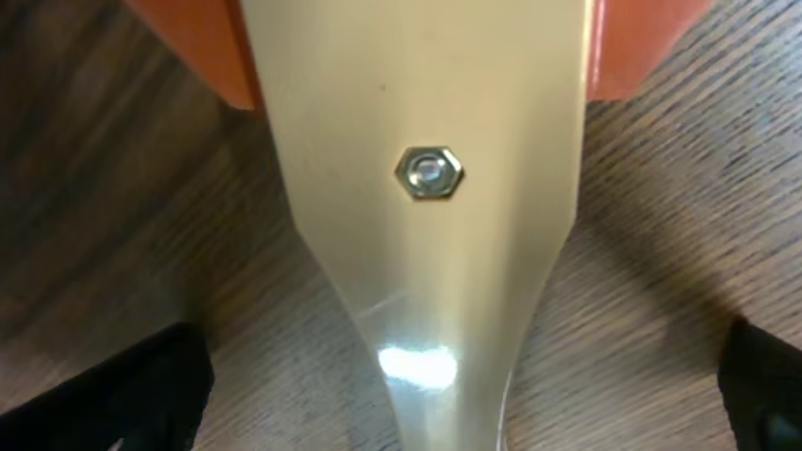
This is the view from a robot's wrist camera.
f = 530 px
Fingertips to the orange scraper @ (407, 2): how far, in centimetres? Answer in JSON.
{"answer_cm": 6.6}
